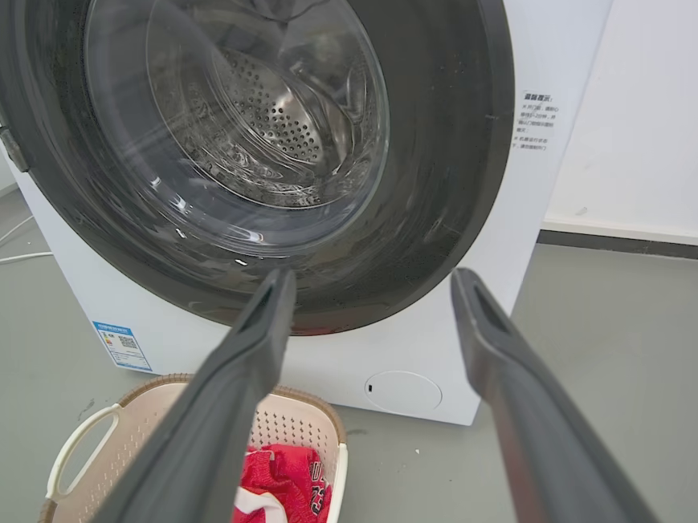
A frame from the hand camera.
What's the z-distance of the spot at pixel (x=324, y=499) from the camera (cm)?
about 52.8 centimetres
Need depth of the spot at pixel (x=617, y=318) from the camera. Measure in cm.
about 82.0 centimetres
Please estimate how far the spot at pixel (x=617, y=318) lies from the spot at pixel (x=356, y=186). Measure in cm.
about 72.8 centimetres
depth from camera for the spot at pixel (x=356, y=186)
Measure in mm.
about 408 millimetres
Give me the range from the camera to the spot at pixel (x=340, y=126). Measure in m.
about 0.400 metres
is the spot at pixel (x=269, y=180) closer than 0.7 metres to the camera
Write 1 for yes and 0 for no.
1
